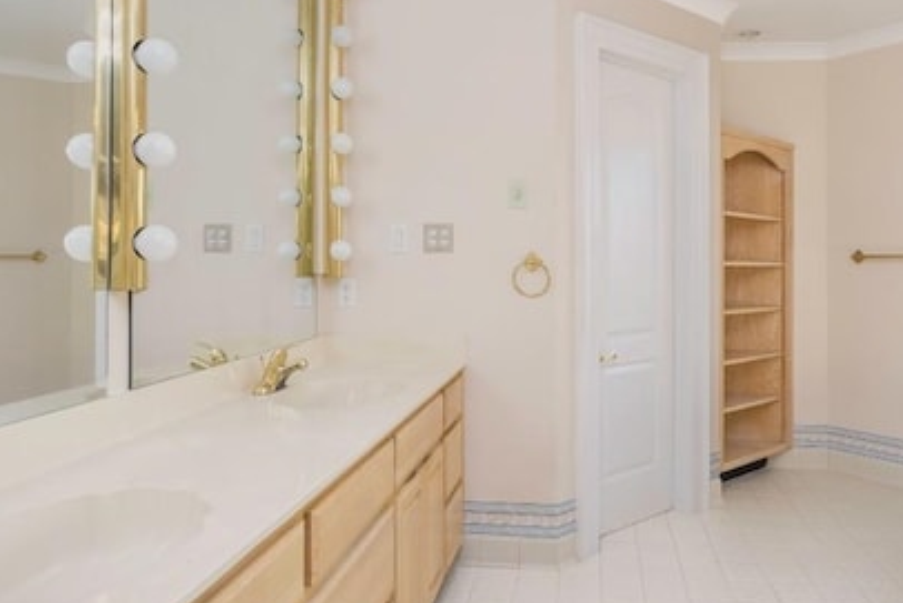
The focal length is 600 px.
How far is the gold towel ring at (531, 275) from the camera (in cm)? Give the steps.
Edge pixels: (531, 251), (531, 299)
Real span ≈ 18.3 cm
Span in pixels = 299 − 251 = 48 px
Distance = focal length × real span / span in pixels = 600 × 18.3 / 48 = 228.8 cm
